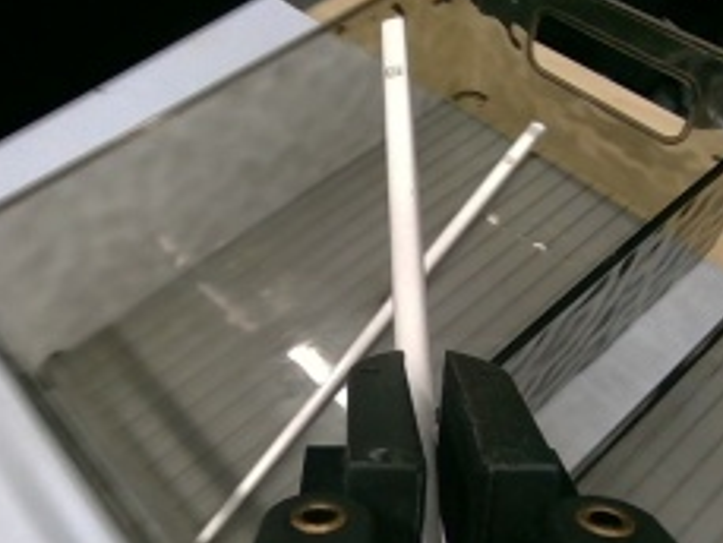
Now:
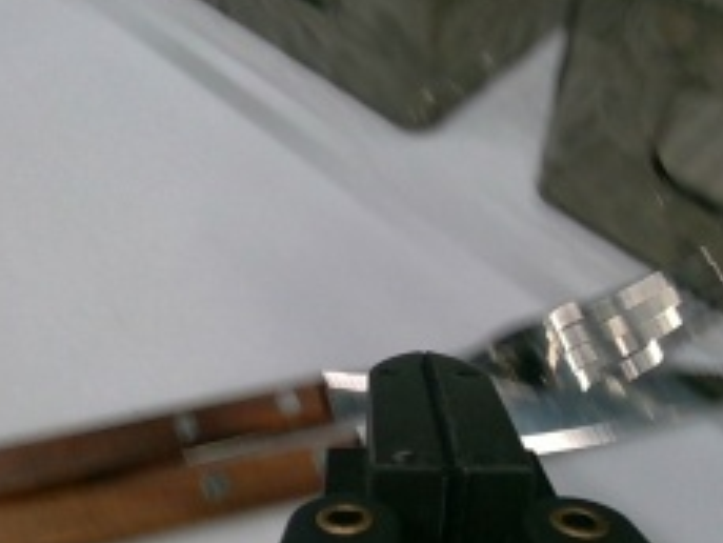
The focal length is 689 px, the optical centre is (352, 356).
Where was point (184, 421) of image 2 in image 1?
out of view
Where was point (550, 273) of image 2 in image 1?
out of view
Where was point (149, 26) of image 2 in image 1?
out of view
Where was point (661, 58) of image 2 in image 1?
out of view
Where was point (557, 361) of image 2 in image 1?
out of view
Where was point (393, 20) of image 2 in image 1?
out of view
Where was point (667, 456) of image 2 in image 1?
out of view
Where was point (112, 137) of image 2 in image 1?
out of view
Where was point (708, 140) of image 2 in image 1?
out of view
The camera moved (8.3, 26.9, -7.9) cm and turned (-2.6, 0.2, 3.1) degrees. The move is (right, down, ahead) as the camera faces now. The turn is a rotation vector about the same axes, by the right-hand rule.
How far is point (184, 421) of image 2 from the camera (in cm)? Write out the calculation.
In image 1: out of view, so can't triangulate
Depth by eye ≈ 17.5 cm
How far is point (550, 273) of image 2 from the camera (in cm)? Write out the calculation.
In image 1: out of view, so can't triangulate
Depth by eye ≈ 19.9 cm
